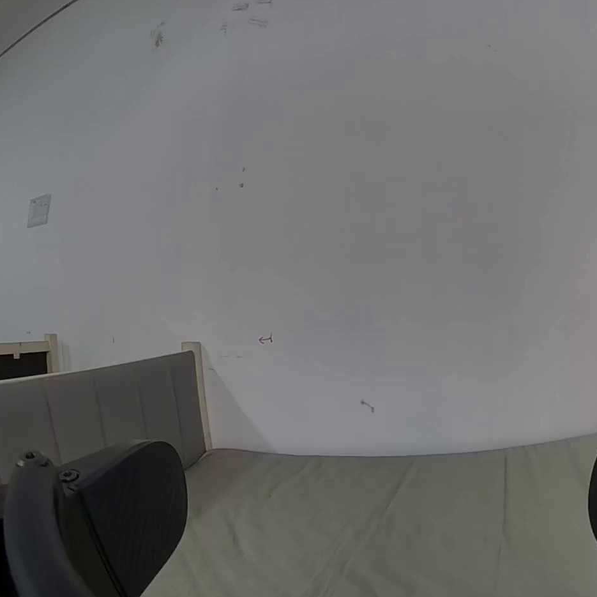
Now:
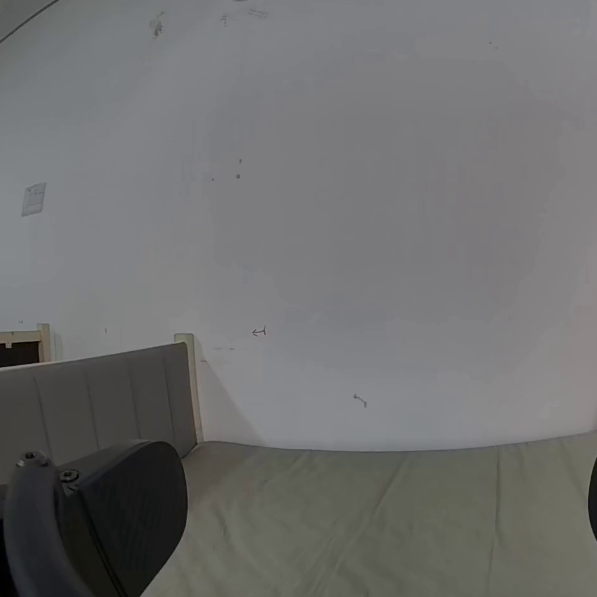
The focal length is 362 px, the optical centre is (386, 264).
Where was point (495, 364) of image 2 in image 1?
[500, 367]
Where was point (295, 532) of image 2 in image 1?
[304, 537]
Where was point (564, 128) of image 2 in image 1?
[565, 130]
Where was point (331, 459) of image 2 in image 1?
[339, 464]
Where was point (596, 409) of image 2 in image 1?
out of view
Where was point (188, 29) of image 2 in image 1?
[188, 39]
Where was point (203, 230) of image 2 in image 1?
[208, 239]
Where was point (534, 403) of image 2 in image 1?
[540, 405]
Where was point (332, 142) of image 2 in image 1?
[335, 149]
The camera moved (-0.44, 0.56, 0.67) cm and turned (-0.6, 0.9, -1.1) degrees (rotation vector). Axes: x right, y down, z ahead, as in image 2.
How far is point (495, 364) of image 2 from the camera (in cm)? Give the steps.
Same point in image 1: (500, 367)
Lens distortion: too large to triangulate
Depth by eye ~ 110.5 cm
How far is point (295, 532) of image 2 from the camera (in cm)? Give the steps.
Same point in image 1: (304, 537)
Lens distortion: too large to triangulate
Depth by eye ~ 60.7 cm
